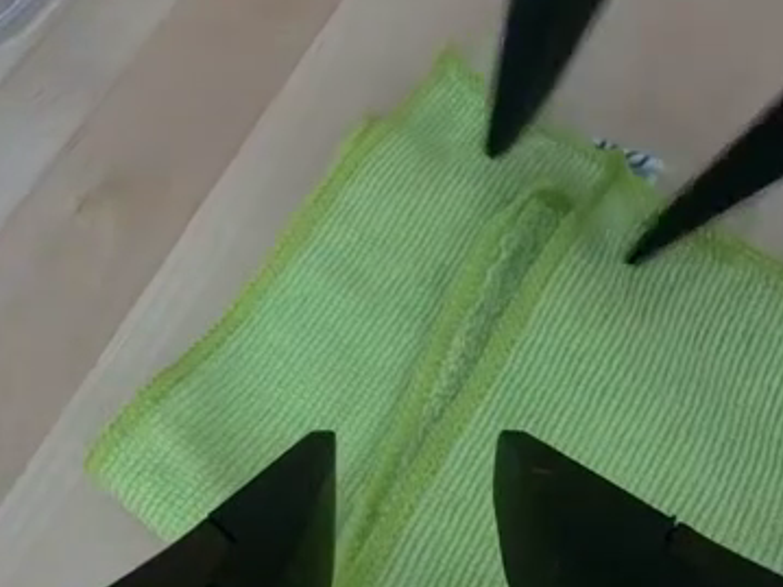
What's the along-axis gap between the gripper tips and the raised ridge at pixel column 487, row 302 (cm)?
8.5
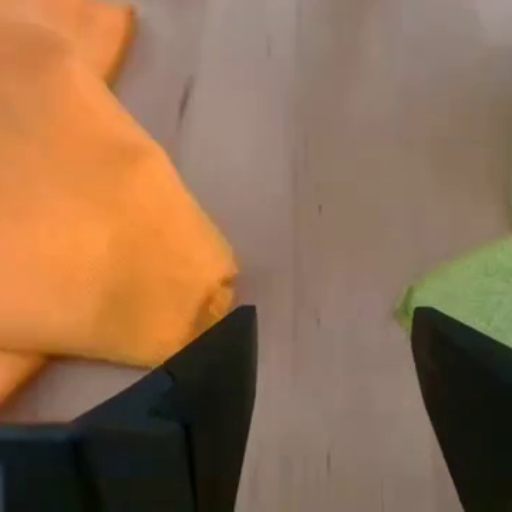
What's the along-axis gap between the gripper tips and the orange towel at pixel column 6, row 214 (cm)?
5.9
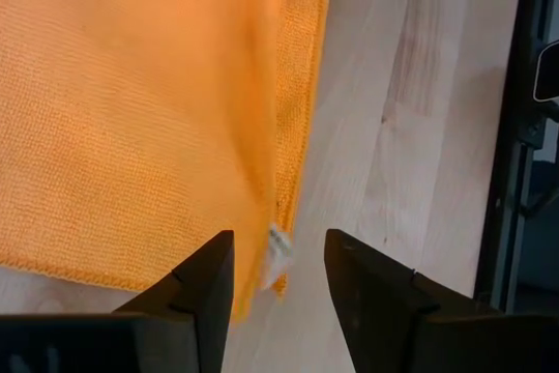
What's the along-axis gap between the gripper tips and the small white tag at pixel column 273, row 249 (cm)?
4.8
